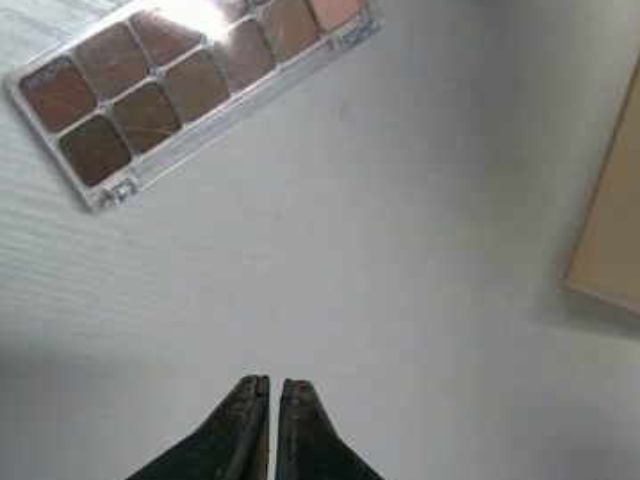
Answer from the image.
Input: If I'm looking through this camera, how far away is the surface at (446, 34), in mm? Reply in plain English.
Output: That's 300 mm.
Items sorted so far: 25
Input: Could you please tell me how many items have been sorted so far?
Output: So far, 25 items have been sorted.
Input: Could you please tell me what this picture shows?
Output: The picture shows a clear-cased palette of brown and pinkish shades on a pale surface, with a tan object at the right edge and dark gripper jaws at the bottom.
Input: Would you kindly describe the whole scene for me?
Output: A pale, lightly textured surface fills most of the view, with a transparent palette of brown and peachy pans lying at an angle in the upper left and a bright glare on its lid. Part of a plain tan, box-like object comes in from the right edge. Two dark, pointed gripper jaws reach in from the bottom.
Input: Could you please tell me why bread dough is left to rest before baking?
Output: Resting gives the yeast time to produce gas, which makes the dough rise.
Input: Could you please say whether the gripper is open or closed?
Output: The gripper is almost fully closed, with just a narrow gap between its jaws.
